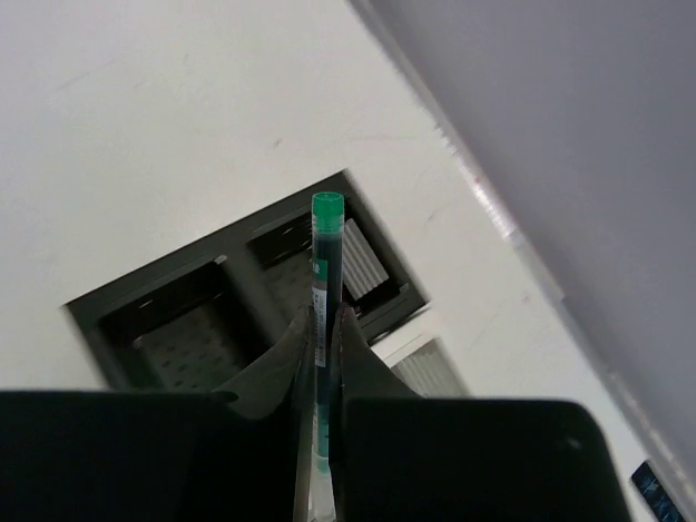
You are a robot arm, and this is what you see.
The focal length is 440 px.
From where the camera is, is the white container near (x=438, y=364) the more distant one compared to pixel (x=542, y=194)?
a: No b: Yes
a: No
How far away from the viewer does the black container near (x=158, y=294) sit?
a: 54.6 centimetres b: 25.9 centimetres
b: 25.9 centimetres
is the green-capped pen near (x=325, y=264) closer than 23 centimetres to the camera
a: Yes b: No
a: Yes
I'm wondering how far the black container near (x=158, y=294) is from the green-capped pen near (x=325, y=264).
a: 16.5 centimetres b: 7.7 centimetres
a: 16.5 centimetres
